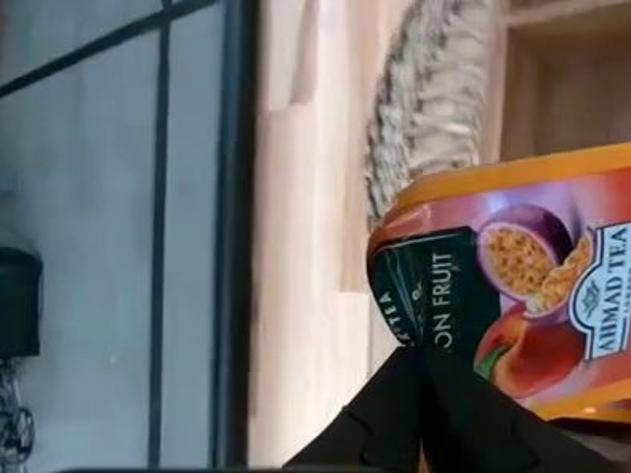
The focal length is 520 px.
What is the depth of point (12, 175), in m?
2.466
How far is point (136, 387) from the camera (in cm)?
188.3
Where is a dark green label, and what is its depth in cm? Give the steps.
Location: (438, 299)
Endpoints: (386, 317), (486, 280)
Apparent span = √((486 − 386)² + (317 − 280)²) = 107 px
True span ≈ 2.2 cm
Distance = focal length × true span ÷ apparent span = 520 × 2.2 ÷ 107 = 10.7 cm
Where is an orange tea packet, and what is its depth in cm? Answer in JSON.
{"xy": [519, 244], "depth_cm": 10.4}
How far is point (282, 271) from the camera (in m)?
0.332
